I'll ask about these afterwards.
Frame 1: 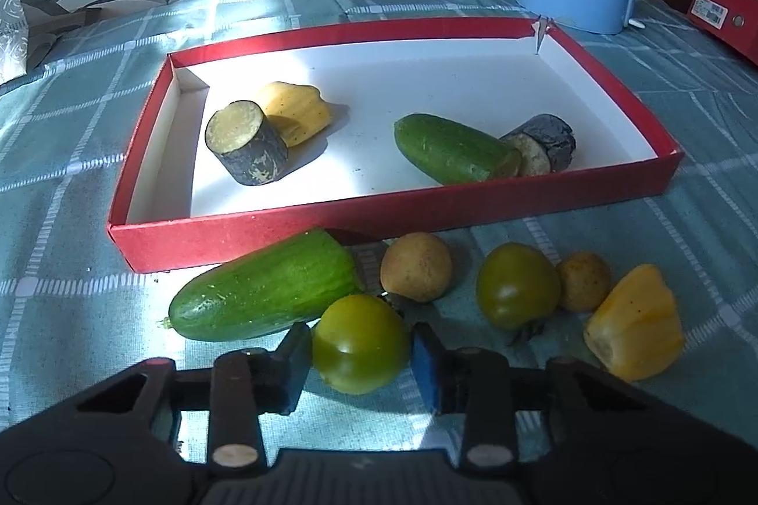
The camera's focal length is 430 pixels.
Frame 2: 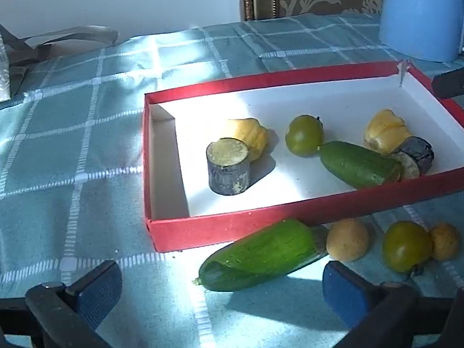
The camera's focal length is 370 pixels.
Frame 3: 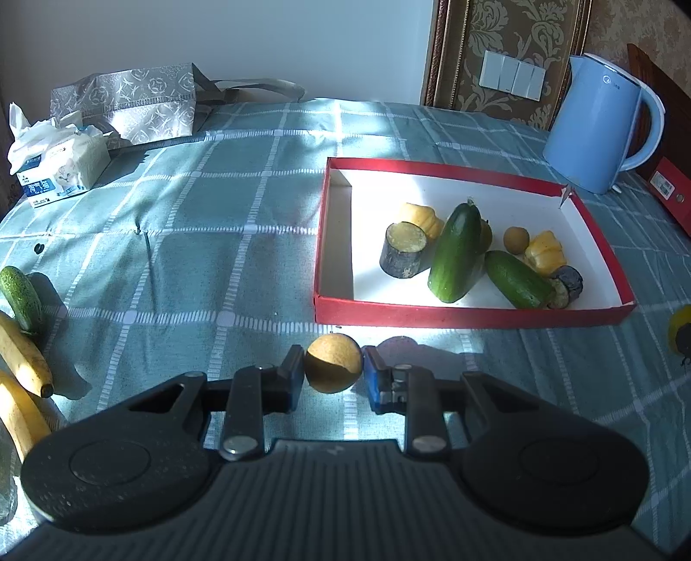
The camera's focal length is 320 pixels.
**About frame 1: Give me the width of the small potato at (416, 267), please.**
Something like 0.030 m.

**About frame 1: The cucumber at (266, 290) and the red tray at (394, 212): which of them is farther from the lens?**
The red tray is more distant.

